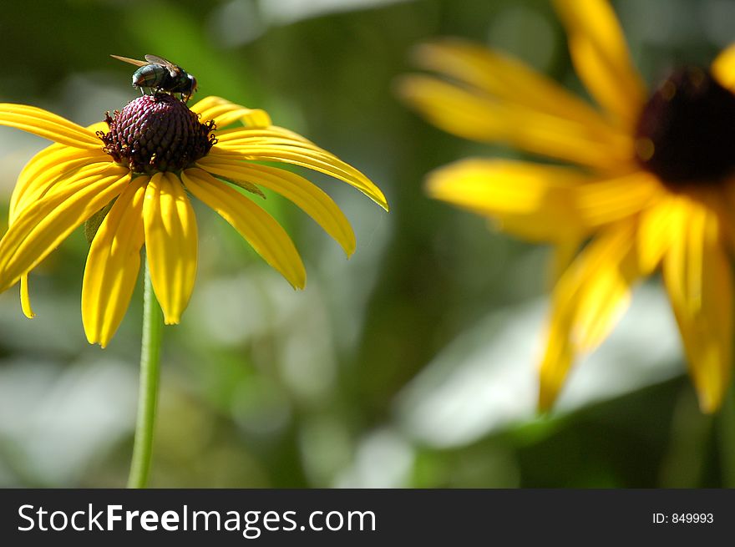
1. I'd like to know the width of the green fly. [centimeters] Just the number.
0.4
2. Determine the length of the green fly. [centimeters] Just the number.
1.0
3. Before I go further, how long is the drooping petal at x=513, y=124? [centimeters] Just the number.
3.8
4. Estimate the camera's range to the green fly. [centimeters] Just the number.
16.0
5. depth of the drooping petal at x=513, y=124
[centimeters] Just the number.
21.9
